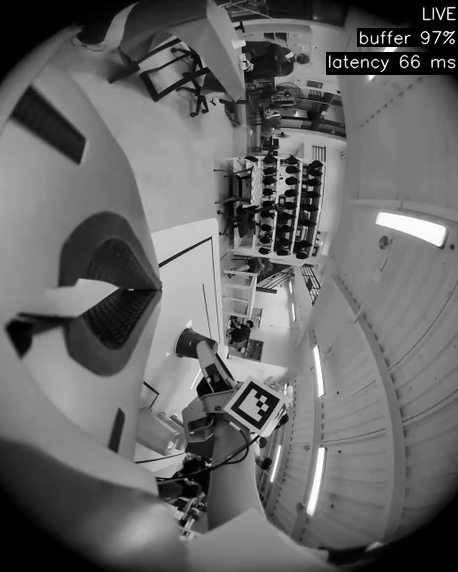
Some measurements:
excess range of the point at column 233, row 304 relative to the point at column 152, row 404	4.07 m
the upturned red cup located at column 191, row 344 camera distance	0.26 m
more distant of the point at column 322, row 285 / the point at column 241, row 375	the point at column 322, row 285
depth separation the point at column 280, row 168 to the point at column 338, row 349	0.37 m
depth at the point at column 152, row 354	0.20 m
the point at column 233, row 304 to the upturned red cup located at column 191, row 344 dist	4.03 m
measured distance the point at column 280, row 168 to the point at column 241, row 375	3.13 m
